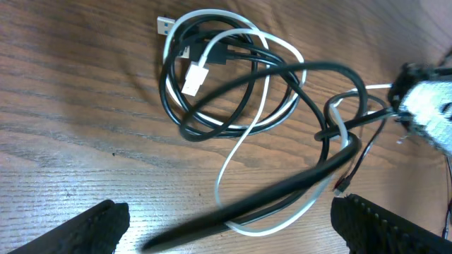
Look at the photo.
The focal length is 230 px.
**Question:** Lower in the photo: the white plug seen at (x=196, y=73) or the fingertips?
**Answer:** The fingertips

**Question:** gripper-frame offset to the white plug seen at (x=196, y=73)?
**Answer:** Left: 2.3 cm; up: 3.2 cm; forward: 10.6 cm

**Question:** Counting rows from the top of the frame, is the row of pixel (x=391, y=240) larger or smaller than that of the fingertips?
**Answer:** Larger

